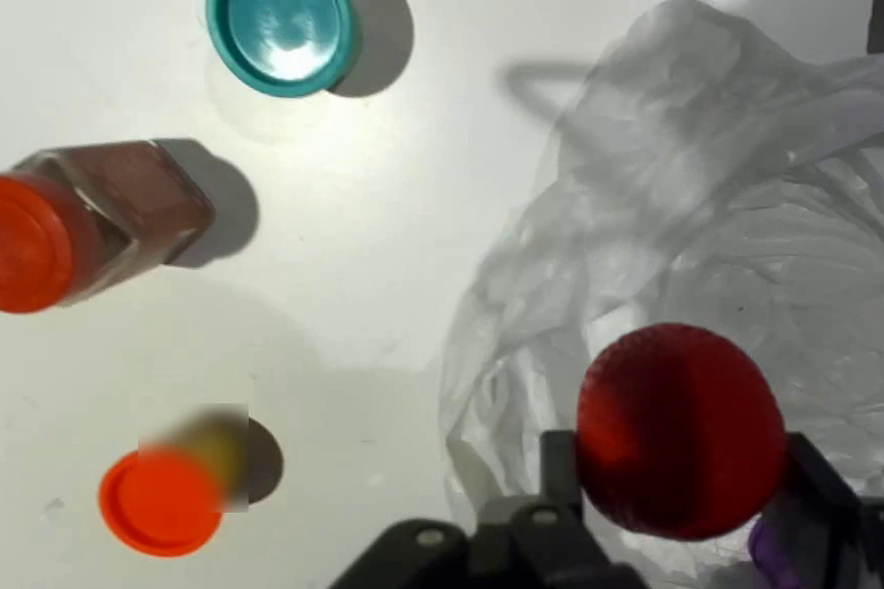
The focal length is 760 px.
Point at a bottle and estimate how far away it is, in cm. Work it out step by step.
Pixel: (60, 225)
Endpoints: (45, 150), (97, 291)
Apparent size = √((97 - 45)² + (291 - 150)²) = 150 px
True size ≈ 4.9 cm
Distance from the camera = focal length · true size / apparent size = 760 · 4.9 / 150 = 24.8 cm
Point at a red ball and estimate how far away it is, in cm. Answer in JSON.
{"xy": [679, 419], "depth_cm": 14.4}
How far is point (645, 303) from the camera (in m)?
0.35
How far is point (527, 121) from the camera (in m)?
0.33
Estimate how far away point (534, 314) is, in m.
0.28
